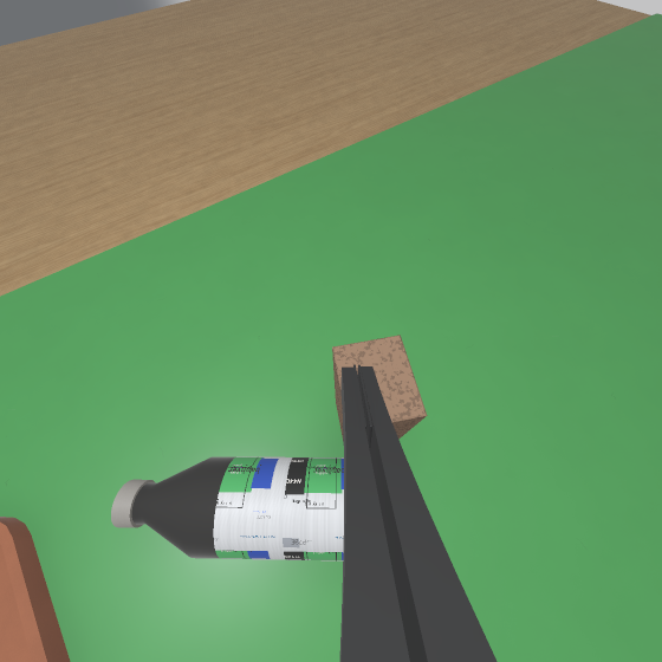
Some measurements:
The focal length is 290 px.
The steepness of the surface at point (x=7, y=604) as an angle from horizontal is 0 deg.
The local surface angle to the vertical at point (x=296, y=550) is 40 deg.
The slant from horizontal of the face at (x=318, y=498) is 9 deg.
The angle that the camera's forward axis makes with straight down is 28 deg.
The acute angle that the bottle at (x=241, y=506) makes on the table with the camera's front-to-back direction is 86 deg.
